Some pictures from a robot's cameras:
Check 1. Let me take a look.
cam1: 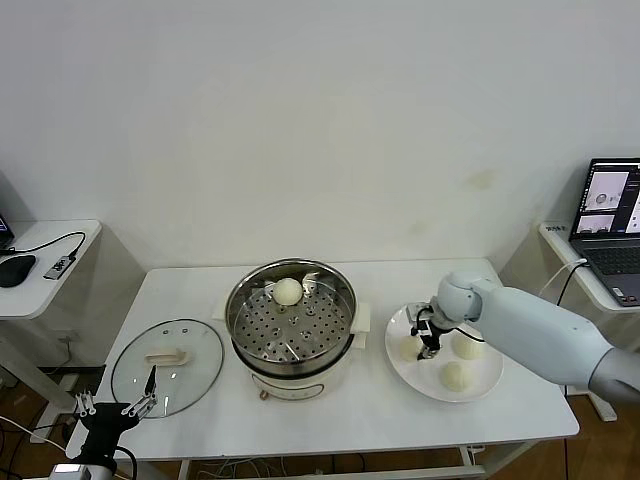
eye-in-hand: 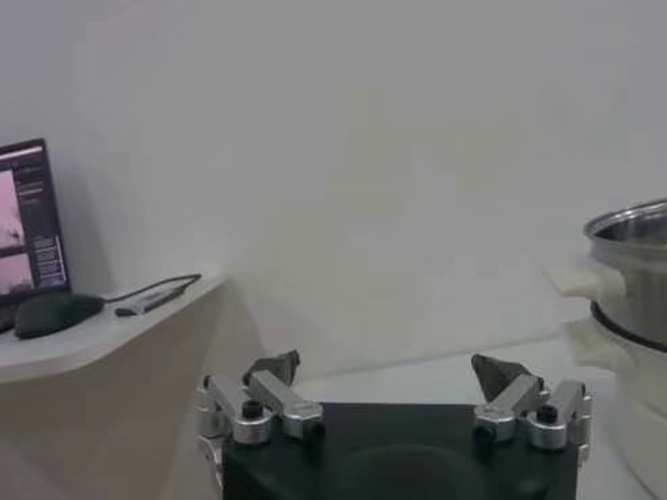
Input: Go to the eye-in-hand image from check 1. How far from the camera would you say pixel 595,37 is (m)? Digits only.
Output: 0.612
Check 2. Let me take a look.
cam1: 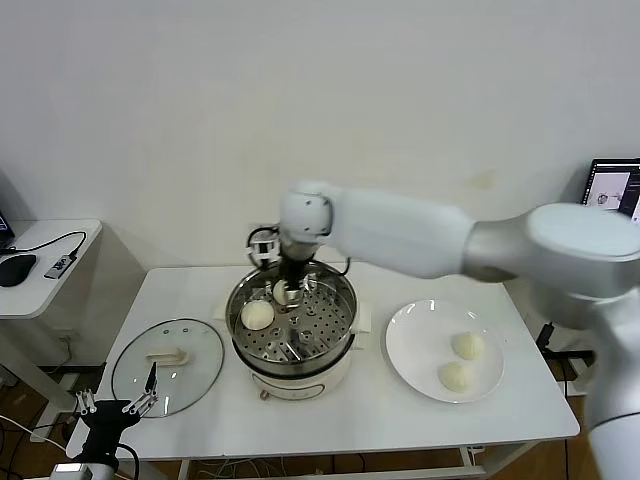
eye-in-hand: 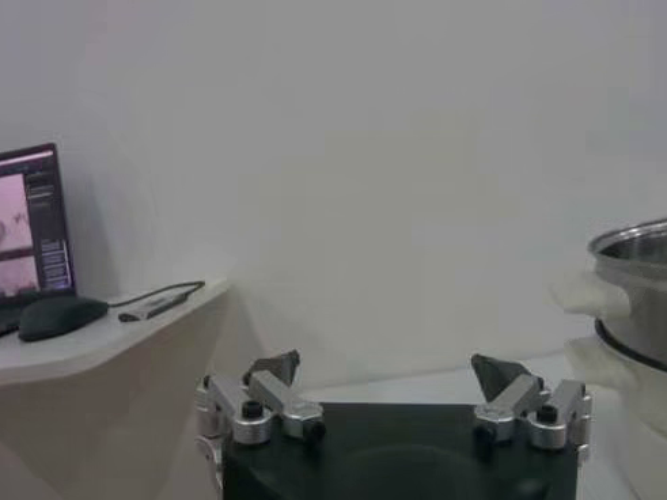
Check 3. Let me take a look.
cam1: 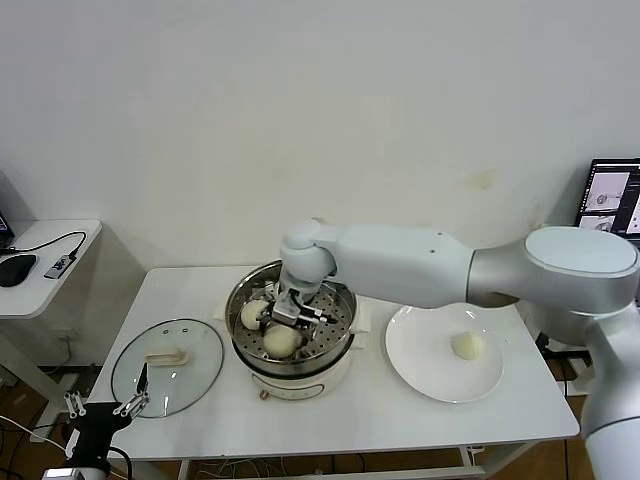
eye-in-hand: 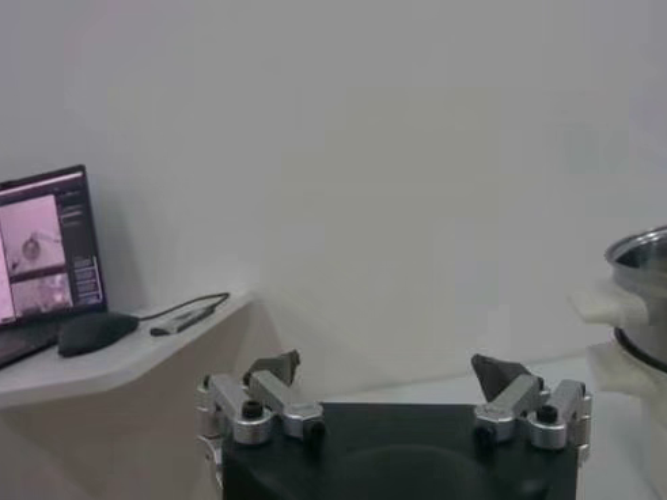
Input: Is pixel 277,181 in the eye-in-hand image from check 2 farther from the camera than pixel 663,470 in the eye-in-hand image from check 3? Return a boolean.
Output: True
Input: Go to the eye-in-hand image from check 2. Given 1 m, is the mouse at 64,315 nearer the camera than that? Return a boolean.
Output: True
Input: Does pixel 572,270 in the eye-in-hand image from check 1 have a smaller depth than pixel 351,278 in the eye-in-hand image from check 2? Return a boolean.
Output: True
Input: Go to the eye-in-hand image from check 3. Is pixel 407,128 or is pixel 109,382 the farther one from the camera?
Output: pixel 407,128
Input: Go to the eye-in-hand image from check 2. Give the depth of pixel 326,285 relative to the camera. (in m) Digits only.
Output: 0.729
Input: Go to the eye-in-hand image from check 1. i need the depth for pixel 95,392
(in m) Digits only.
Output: 0.832
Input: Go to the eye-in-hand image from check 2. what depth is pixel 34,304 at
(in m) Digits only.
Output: 0.555
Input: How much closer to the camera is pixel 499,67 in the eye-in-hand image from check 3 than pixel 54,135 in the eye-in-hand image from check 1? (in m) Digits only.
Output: 0.126
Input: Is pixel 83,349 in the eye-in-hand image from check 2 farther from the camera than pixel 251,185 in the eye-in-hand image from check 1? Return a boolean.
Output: False
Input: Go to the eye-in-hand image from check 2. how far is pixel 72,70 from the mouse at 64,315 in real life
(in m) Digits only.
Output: 0.447
